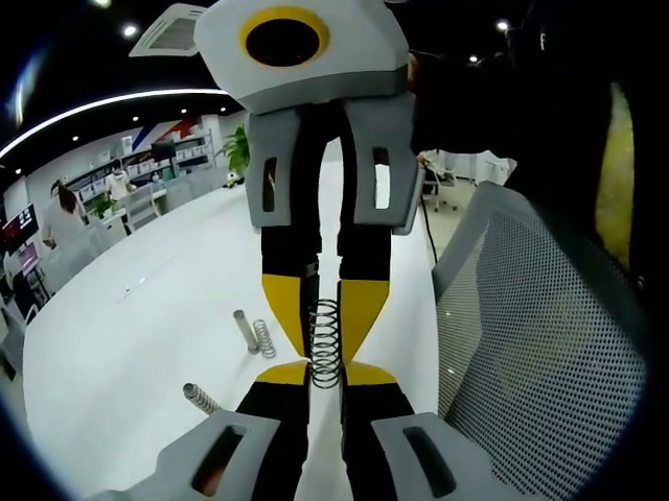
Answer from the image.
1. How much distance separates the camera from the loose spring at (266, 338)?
24.0 centimeters
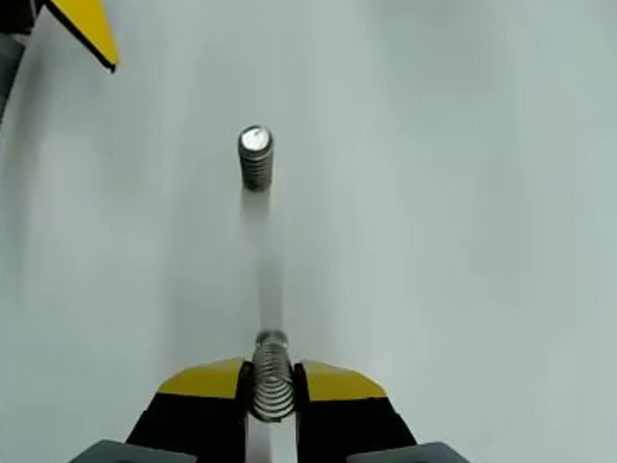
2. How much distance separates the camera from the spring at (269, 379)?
11.0 centimeters
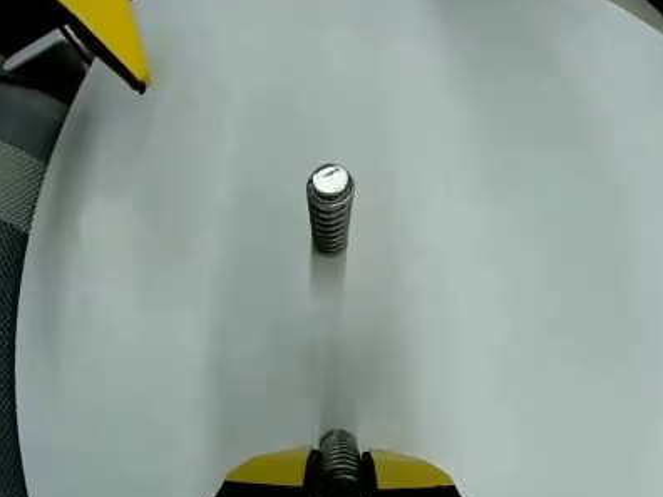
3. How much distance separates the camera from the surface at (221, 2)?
23.3 centimeters
